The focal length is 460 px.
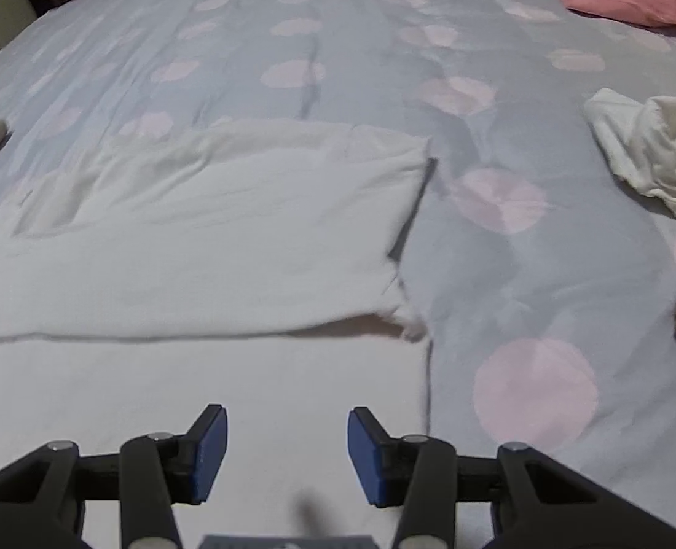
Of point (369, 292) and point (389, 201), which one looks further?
point (389, 201)

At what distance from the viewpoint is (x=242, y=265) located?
0.29 metres

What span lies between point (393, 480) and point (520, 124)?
0.36 meters

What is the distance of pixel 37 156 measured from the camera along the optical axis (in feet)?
1.55

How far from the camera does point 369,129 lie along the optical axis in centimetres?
35.8

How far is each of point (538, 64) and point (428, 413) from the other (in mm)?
405

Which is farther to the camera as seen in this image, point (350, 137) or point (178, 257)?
point (350, 137)

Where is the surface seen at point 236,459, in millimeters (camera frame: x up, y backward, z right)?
(-96, -222, -52)

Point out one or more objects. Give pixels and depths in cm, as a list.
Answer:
- white garment (187, 244): 31.6 cm

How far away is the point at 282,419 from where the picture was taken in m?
0.23

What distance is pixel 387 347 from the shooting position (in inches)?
9.84

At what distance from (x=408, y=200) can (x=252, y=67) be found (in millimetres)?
312

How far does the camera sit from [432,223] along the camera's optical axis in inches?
12.10

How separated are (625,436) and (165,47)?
2.375 ft

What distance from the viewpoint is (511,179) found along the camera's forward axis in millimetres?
327

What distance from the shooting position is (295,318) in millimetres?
263

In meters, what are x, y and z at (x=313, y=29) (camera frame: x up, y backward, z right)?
(0.327, -0.549, -0.026)

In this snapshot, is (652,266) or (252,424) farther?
(652,266)
